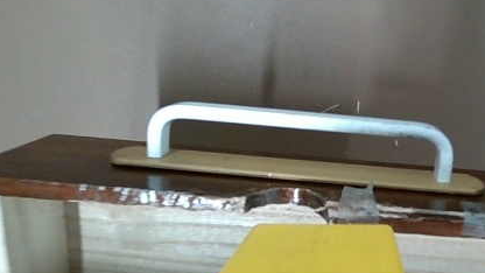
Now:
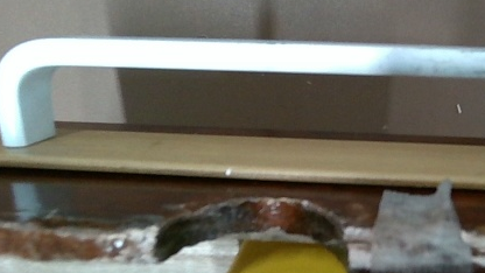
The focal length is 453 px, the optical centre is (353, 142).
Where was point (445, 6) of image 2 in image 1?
[390, 76]
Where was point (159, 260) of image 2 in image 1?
[244, 212]
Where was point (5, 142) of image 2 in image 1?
[148, 155]
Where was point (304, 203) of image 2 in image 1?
[307, 190]
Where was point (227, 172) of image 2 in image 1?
[269, 175]
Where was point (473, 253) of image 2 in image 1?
[380, 212]
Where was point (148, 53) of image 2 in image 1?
[232, 115]
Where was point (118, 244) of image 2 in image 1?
[229, 203]
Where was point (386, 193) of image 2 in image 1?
[345, 187]
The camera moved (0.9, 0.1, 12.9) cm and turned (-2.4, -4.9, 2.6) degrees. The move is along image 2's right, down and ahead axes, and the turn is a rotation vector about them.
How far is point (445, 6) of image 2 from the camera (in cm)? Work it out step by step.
Same point in image 1: (390, 76)
Lens distortion: small
Without the rotation = (390, 76) rotated by (2.4, 4.9, -2.6) degrees = (426, 53)
Disparity in y = 53 − 6 = 47 px
Pixels from centre = 53 − 142 = -89 px
Depth = (focal length × move down − pixels from centre × move ahead) / disparity = (453 × 0.1 − (-89) × 12.9) / 47 = (45.3 − (-1148.1)) / 47 = 1193.4 / 47 = 25.4 cm
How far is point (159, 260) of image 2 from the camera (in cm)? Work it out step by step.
Same point in image 1: (244, 212)
Lens distortion: small
Without the rotation = (244, 212) rotated by (2.4, 4.9, -2.6) degrees = (288, 196)
Disparity in x = 288 − 159 = 129 px
Pixels from centre = 288 − 353 = -65 px
Depth = (focal length × move right − pixels from centre × move ahead) / disparity = (453 × 0.9 − (-65) × 12.9) / 129 = (407.7 − (-838.5)) / 129 = 1246.2 / 129 = 9.7 cm
